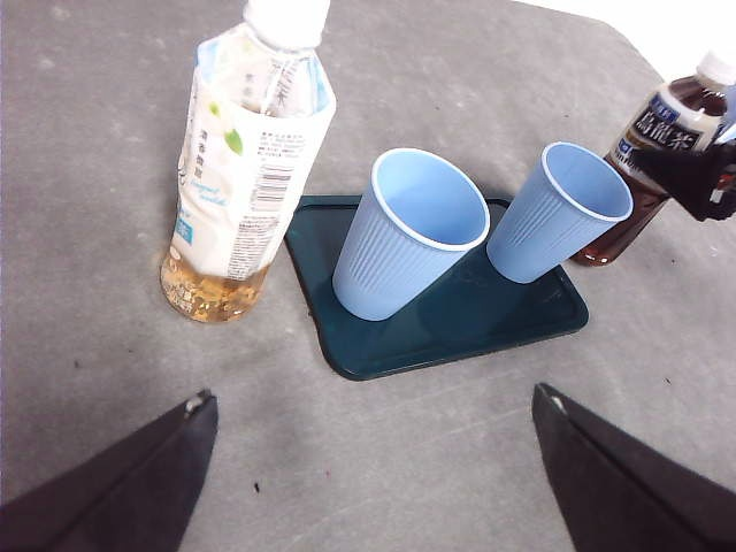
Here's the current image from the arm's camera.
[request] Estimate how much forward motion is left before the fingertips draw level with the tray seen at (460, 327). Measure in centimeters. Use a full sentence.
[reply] For the fingertips to be even with the tray seen at (460, 327), the arm must advance 29.0 cm.
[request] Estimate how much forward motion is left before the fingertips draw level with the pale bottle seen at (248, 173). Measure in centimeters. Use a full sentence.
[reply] For the fingertips to be even with the pale bottle seen at (248, 173), the arm must advance 14.1 cm.
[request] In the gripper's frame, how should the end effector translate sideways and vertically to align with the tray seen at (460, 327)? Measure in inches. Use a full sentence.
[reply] The alignment correction needed for the tray seen at (460, 327) in gripper coordinates is 2.7 in right and 4.8 in down.
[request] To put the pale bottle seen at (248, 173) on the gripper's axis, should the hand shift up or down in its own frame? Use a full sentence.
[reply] To aim directly at the pale bottle seen at (248, 173), the end effector must shift, in its own frame, up.
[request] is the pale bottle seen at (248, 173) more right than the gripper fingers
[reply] no
